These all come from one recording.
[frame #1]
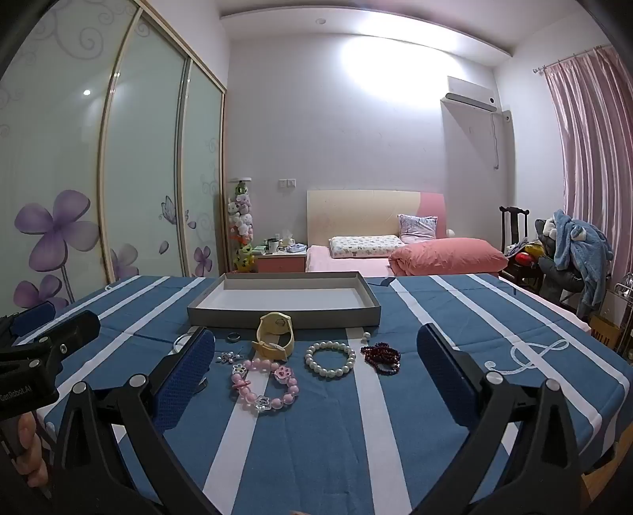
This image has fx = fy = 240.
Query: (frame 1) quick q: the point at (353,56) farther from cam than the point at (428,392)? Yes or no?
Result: yes
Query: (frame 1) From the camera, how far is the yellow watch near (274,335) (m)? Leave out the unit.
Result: 0.37
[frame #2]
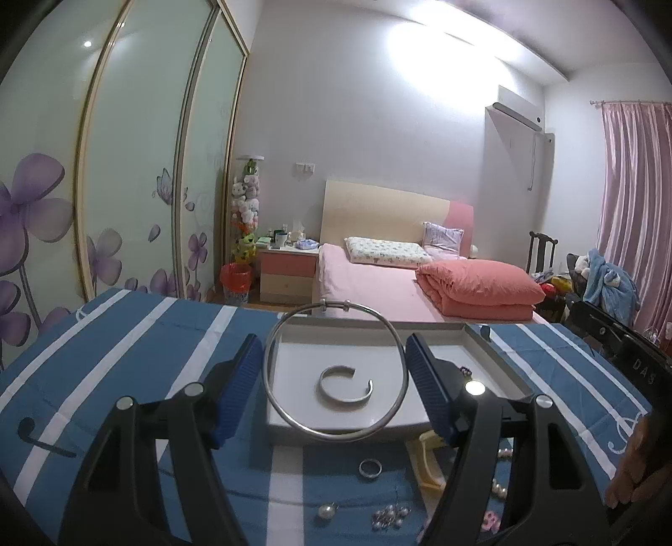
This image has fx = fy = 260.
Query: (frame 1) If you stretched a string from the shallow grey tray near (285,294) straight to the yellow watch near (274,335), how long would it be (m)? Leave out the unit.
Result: 0.17
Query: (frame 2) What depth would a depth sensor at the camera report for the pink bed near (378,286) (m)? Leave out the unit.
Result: 1.52
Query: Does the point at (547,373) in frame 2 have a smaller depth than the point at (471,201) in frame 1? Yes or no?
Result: yes
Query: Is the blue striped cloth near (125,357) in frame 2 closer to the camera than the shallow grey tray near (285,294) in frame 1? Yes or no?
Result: yes
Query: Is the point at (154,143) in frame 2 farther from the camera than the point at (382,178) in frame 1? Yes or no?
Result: no
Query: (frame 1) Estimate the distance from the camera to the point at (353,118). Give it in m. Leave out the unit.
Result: 2.25
